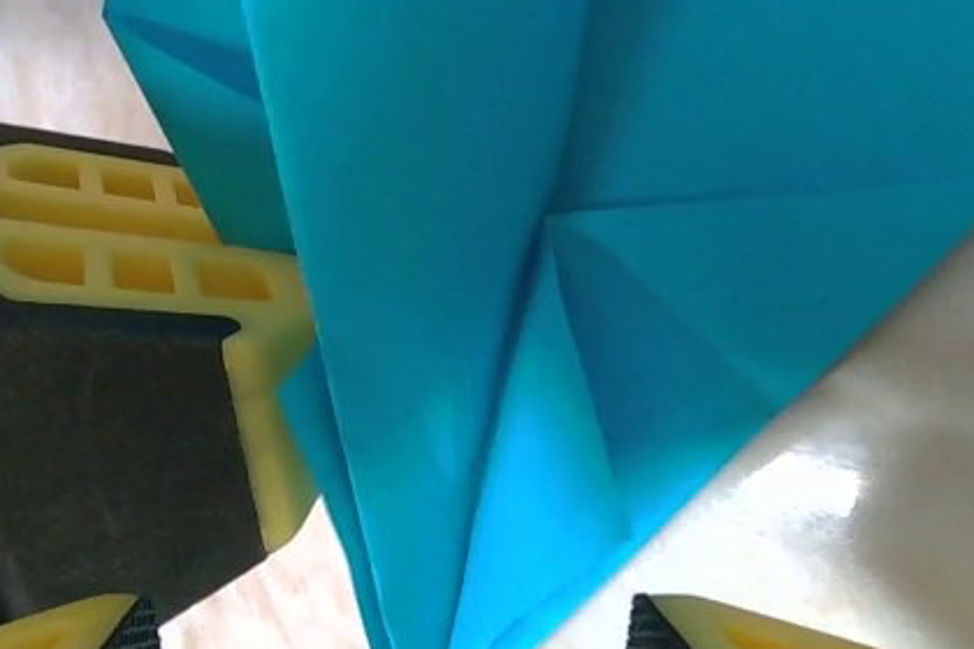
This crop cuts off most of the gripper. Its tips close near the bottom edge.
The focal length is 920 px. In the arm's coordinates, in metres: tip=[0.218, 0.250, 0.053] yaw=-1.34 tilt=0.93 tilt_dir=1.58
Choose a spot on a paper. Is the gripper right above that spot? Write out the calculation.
Paper: at (608, 47)
Where the gripper would land: (644, 517)
Offset right in the picture ~ -0.008 m
Offset up in the picture ~ 0.057 m
Picture right, in the arm's axes = (cos(yaw), sin(yaw)) = (cos(-1.34), sin(-1.34)) = (0.229, -0.973)
Picture up, in the arm's axes = (-sin(yaw), cos(yaw)) = (0.973, 0.229)
Move = offset right * picture right + offset up * picture up = -0.008 * (0.229, -0.973) + 0.057 * (0.973, 0.229) = (0.054, 0.021) m
Target = tip + move = (0.218, 0.250) + (0.054, 0.021) = (0.272, 0.271) m
Distance to move = sqrt(0.054**2 + 0.021**2) = 0.058 m
Lined up (within 0.02 m)? 0.058 >= 0.02, so no
